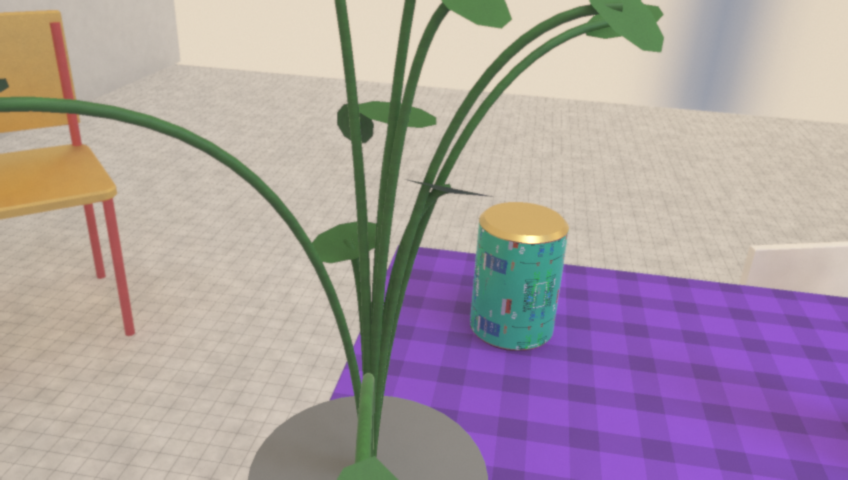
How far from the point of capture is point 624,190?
3.243 metres

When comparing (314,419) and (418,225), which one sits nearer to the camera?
(418,225)

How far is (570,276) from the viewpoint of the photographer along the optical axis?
72.7cm

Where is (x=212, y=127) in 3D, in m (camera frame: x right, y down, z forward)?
(-1.122, -0.597, 3.769)

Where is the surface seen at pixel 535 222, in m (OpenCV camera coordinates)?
(0.091, -0.014, 0.579)

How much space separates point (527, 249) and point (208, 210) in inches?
97.79

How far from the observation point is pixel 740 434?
1.724 ft

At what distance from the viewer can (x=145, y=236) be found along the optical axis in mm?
2626

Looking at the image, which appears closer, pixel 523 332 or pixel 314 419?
pixel 314 419

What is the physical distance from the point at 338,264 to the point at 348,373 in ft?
6.398

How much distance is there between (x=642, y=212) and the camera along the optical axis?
9.943 feet

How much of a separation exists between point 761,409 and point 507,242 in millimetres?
236

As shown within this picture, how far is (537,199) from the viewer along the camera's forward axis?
3.104 m

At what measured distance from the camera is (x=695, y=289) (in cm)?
71.5

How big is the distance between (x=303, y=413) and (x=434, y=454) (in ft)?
0.241

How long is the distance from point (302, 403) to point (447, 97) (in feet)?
9.880

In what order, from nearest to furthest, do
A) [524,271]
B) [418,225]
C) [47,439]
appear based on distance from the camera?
1. [418,225]
2. [524,271]
3. [47,439]

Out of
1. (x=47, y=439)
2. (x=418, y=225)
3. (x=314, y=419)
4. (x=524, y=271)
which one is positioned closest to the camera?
(x=418, y=225)

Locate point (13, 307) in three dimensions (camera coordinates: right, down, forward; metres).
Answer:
(-1.254, 0.206, 2.170)

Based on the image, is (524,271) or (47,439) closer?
(524,271)

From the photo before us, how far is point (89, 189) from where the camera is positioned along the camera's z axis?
1.857 metres

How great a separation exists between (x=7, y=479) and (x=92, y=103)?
1.702m

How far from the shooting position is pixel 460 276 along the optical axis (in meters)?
0.717
